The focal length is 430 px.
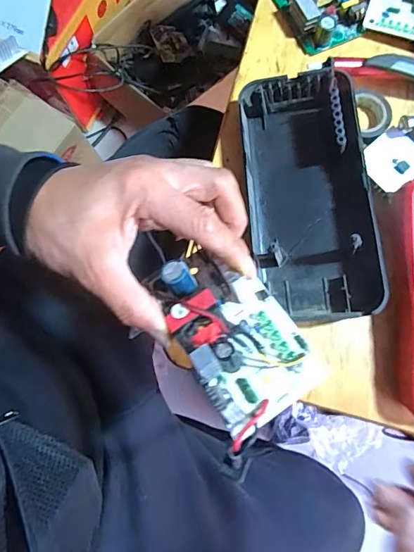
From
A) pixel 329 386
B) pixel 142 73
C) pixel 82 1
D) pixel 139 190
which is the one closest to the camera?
pixel 139 190

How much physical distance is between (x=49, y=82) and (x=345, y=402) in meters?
0.732

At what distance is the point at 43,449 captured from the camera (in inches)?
15.23

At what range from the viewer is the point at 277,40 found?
0.410 m

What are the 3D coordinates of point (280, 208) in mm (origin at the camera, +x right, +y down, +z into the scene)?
(67, -63, 383)

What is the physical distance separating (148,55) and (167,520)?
828 millimetres

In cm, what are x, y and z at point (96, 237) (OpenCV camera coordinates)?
(-6.3, -2.4, 24.7)

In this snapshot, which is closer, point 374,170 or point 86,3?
point 374,170

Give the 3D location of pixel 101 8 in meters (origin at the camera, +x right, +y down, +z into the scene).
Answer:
(-0.210, -0.534, 0.777)

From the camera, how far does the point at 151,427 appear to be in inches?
19.43

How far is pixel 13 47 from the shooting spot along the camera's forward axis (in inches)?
26.63

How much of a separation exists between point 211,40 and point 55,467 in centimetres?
94.9

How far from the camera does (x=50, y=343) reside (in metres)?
0.448

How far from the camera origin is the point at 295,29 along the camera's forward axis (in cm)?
40.9

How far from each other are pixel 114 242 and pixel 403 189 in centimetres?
24.2

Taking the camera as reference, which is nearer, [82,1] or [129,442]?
[129,442]

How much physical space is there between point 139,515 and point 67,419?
140mm

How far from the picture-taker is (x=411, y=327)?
338 mm

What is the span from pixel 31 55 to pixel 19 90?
109 mm

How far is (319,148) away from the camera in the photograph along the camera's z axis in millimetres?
378

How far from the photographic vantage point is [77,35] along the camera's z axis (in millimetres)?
761

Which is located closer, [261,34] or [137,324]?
[137,324]

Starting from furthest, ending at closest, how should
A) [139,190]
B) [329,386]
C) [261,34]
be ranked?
1. [261,34]
2. [329,386]
3. [139,190]
